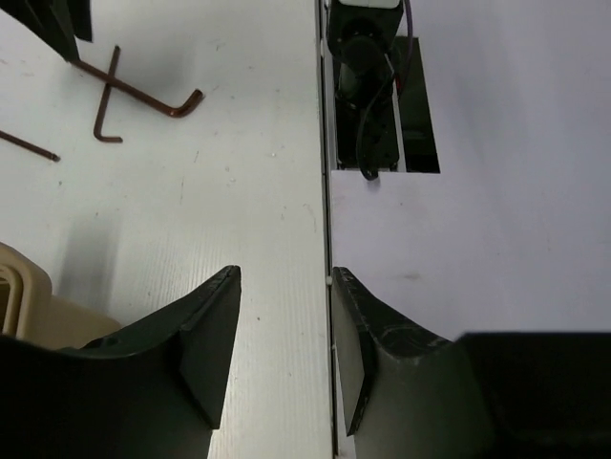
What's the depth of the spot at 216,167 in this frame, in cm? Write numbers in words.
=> Forty-three centimetres
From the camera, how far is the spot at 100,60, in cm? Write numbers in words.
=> Forty-eight centimetres
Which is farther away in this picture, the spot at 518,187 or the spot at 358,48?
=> The spot at 518,187
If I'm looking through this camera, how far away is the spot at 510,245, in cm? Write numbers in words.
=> Forty centimetres
